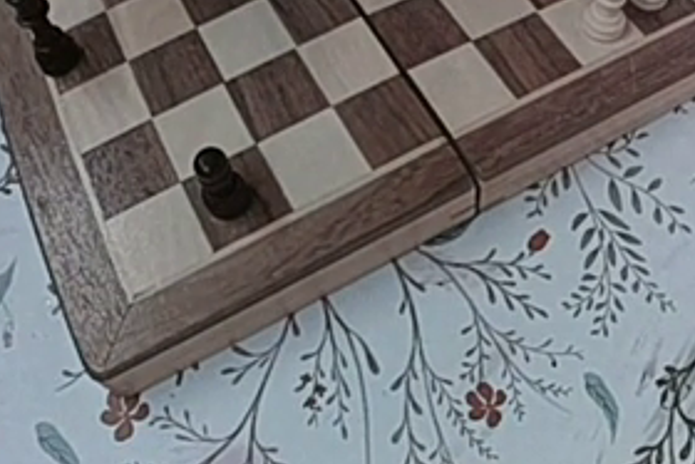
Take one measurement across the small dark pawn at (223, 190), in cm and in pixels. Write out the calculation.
Physical span ~ 2.5 cm
Opposite edges: (196, 154), (241, 214)
Span in pixels = sqrt((241 - 196)**2 + (214 - 154)**2) = 75 px
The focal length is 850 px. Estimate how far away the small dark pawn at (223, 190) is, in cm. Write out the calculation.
Depth = focal length * physical span / span in pixels = 850 * 2.5 / 75 = 28.3 cm
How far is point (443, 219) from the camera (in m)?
0.29
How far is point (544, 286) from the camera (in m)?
0.29
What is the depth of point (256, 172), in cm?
28.4
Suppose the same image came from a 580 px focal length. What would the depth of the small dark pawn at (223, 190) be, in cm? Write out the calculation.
Depth = focal length * physical span / span in pixels = 580 * 2.5 / 75 = 19.3 cm
